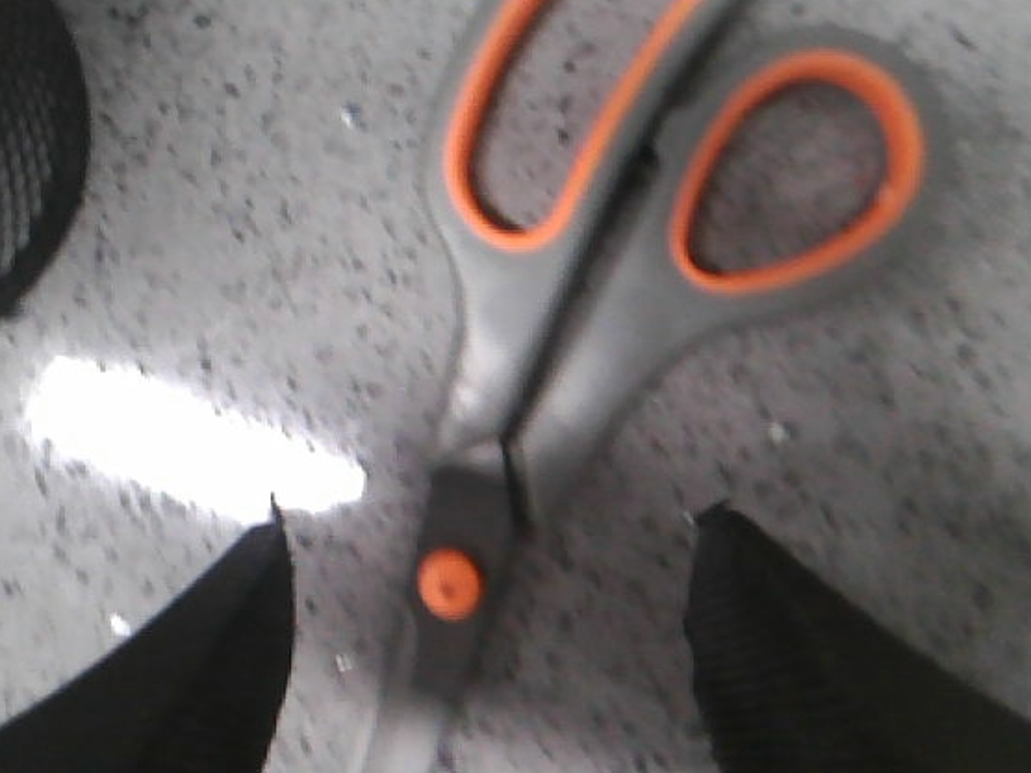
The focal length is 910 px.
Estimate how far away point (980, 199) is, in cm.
15.3
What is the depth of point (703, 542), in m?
0.111
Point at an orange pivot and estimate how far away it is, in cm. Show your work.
Pixel: (449, 581)
Edges: (450, 549), (450, 621)
Size in pixels = 621 - 549 = 72 px
Physical size ~ 1.2 cm
Depth = focal length * physical size / size in pixels = 910 * 1.2 / 72 = 15.2 cm
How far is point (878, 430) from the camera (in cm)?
15.3
